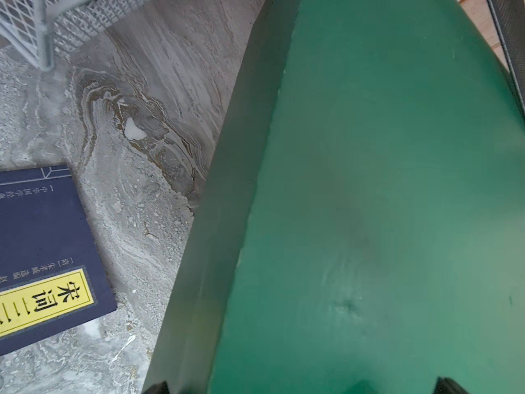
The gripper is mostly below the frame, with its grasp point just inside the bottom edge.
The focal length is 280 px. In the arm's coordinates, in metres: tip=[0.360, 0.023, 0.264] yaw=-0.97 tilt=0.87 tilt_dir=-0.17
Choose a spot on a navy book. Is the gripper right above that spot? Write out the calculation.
Navy book: pixel (12, 282)
Going straight down, the gripper lands at: (151, 310)
Offset right in the image ~ -0.102 m
Offset up in the image ~ 0.030 m
Image right, in the arm's axes = (cos(yaw), sin(yaw)) = (cos(-0.97), sin(-0.97)) = (0.565, -0.825)
Image up, in the arm's axes = (-sin(yaw), cos(yaw)) = (0.825, 0.565)
Move = offset right * image right + offset up * image up = -0.102 * (0.565, -0.825) + 0.030 * (0.825, 0.565) = (-0.033, 0.101) m
New position = tip + move = (0.360, 0.023) + (-0.033, 0.101) = (0.327, 0.124) m
Length of the move = sqrt((-0.033)**2 + 0.101**2) = 0.106 m
Lined up (within 0.02 m)? 0.106 >= 0.02, so no
